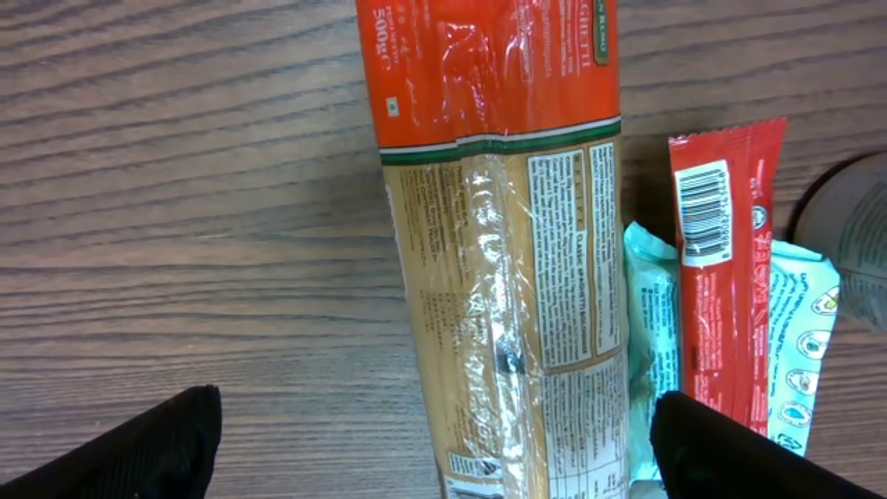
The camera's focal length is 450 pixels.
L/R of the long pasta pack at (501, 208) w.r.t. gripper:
right
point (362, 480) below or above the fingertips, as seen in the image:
below
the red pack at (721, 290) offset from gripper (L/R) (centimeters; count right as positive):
9.2
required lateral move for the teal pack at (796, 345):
right
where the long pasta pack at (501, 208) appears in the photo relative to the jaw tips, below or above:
above
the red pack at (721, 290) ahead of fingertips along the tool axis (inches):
2.2
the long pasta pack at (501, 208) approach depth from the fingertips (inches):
2.4
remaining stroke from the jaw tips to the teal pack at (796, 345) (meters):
0.066
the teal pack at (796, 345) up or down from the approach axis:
down
